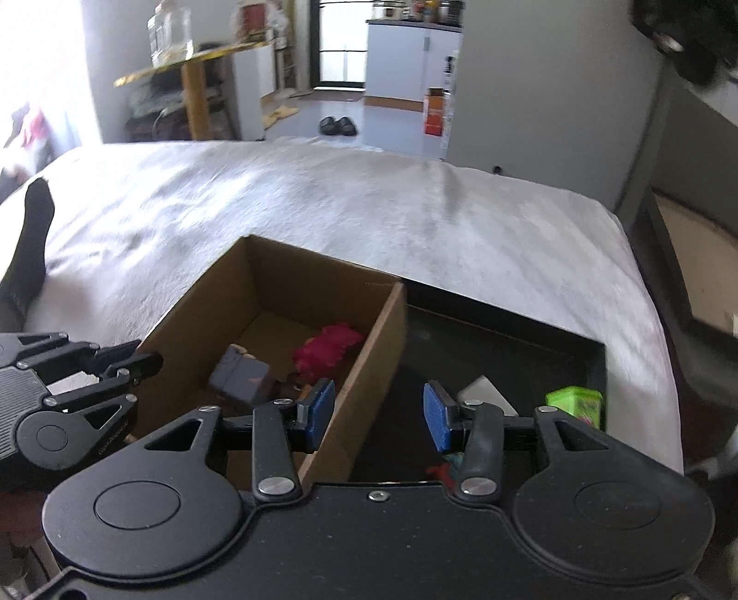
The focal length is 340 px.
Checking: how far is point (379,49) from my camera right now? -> approx. 210.7 cm
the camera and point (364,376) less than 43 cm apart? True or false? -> true
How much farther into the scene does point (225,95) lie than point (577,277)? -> approx. 99.1 cm
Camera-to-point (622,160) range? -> approx. 120.0 cm
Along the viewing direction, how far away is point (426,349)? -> approx. 33.0 cm
